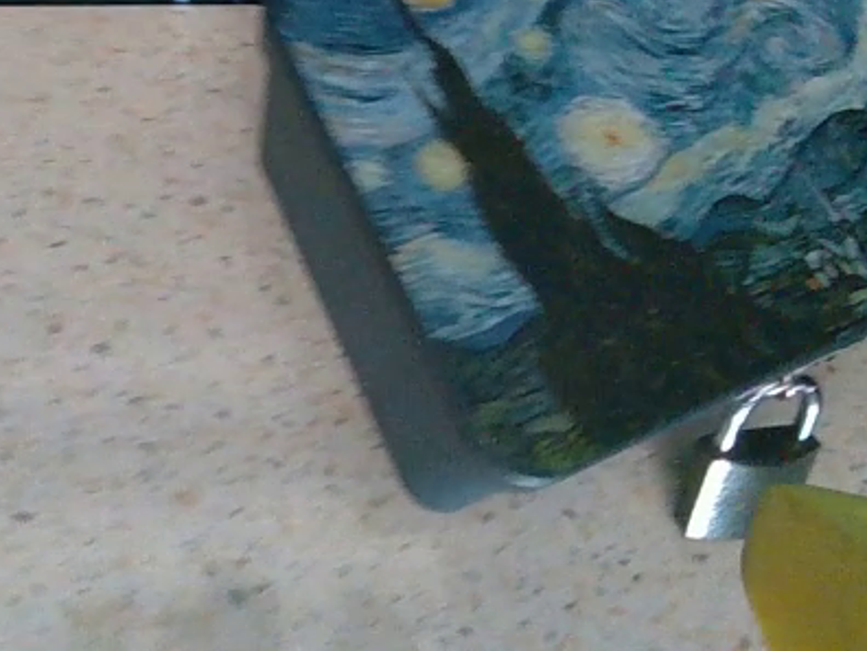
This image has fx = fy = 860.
* **the small padlock at (752, 459) approach-axis distance ahead of gripper:** 96 mm
* **the dark blue swirl-painted box at (644, 139) forward offset from fingertips along the approach axis:** 112 mm
* **lateral correction for the small padlock at (752, 459):** right 106 mm
* **the dark blue swirl-painted box at (644, 139) side relative to gripper (left/right):** right
